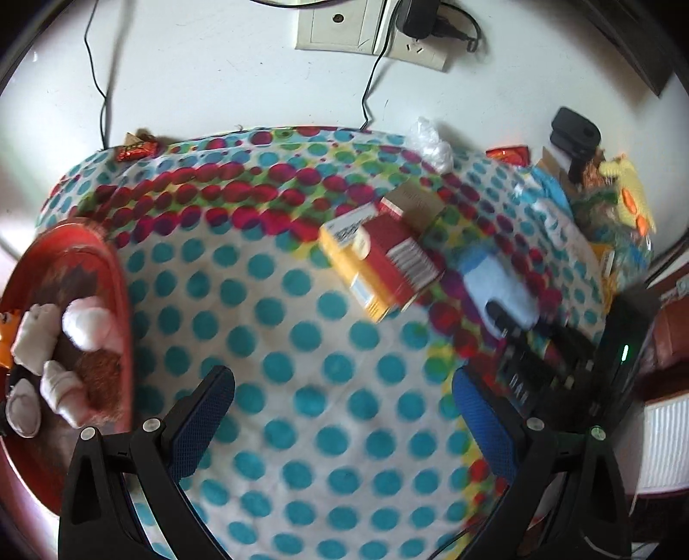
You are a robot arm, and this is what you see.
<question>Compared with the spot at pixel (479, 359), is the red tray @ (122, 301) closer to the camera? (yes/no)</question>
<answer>Yes.</answer>
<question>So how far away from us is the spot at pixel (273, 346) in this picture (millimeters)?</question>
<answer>192</answer>
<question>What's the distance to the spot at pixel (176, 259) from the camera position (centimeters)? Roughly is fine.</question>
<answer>21</answer>
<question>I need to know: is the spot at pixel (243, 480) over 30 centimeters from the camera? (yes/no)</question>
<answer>No.</answer>
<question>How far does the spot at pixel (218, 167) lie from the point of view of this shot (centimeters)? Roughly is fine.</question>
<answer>25</answer>
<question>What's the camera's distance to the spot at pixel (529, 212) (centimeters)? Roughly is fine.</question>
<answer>30</answer>
